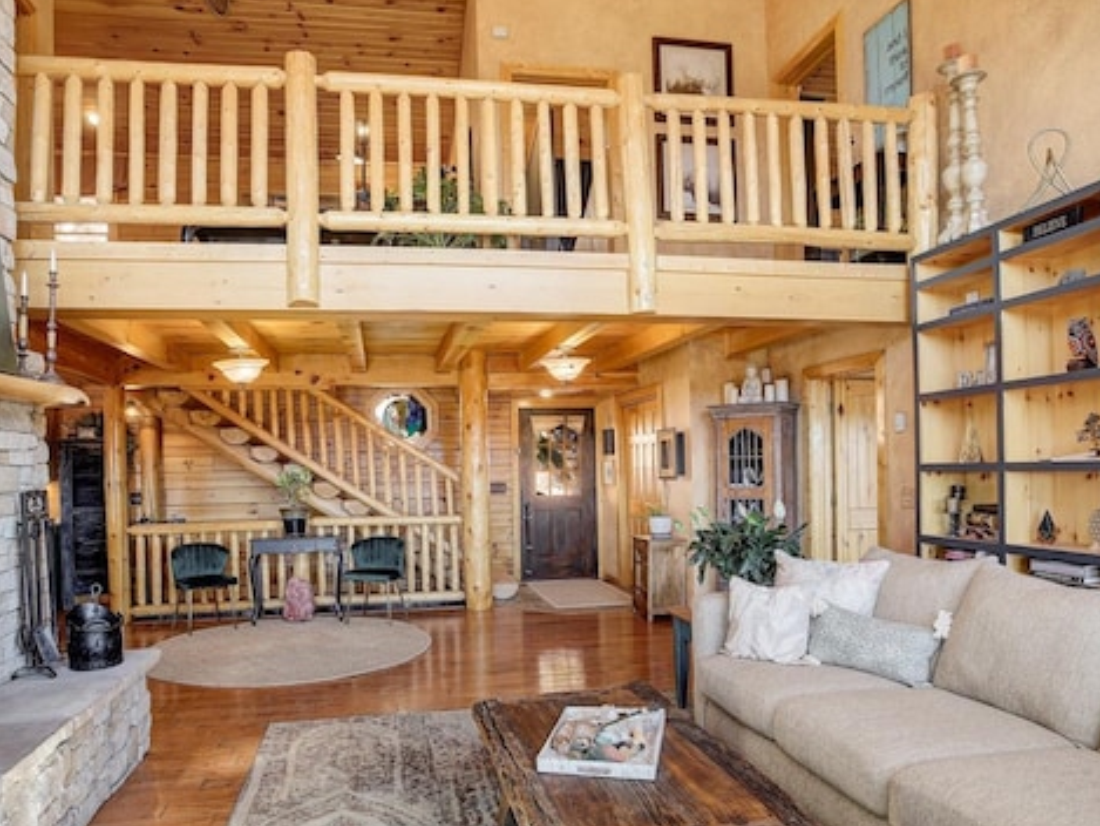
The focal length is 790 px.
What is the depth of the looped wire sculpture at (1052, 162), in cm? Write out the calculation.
Edges: (1047, 127), (1047, 201)
Real size: about 34.8 cm
Apparent size = 201 - 127 = 74 px
Depth = focal length * real size / apparent size = 790 * 34.8 / 74 = 371.5 cm
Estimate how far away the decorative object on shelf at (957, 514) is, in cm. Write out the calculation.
Edges: (957, 484), (952, 536)
Real size: about 28.8 cm
Apparent size = sqrt((957 - 952)^2 + (536 - 484)^2) = 52 px
Depth = focal length * real size / apparent size = 790 * 28.8 / 52 = 437.5 cm
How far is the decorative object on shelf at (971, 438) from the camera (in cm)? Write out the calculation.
Edges: (971, 415), (971, 463)
Real size: about 25.1 cm
Apparent size = 463 - 415 = 48 px
Depth = focal length * real size / apparent size = 790 * 25.1 / 48 = 413.1 cm
